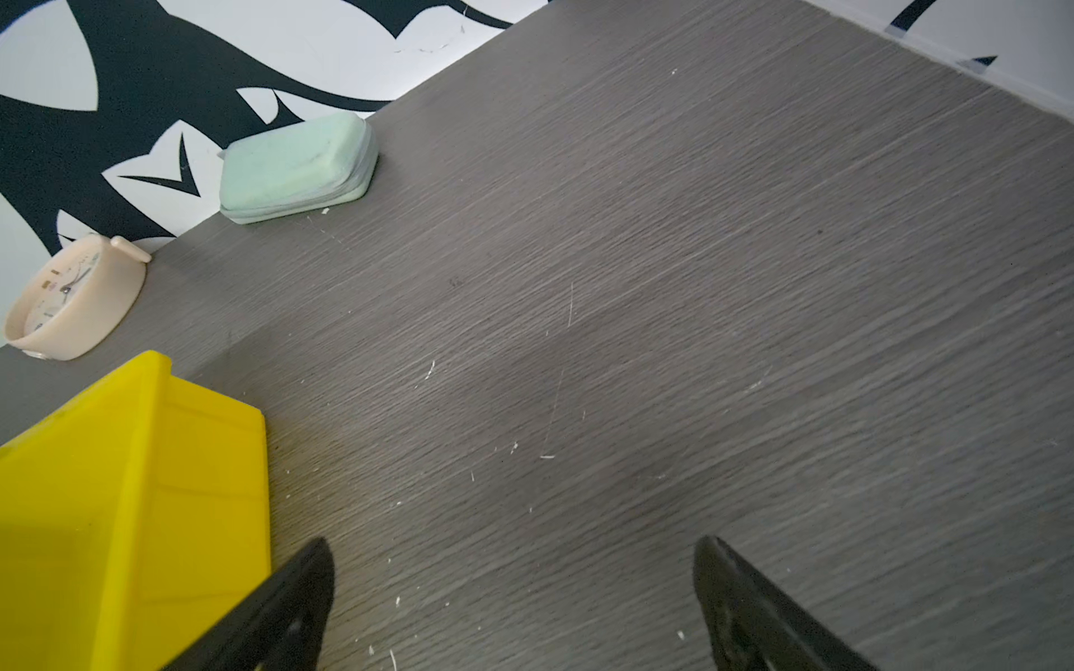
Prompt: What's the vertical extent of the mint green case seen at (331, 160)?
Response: 4.6 cm

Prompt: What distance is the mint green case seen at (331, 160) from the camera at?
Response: 30.7 cm

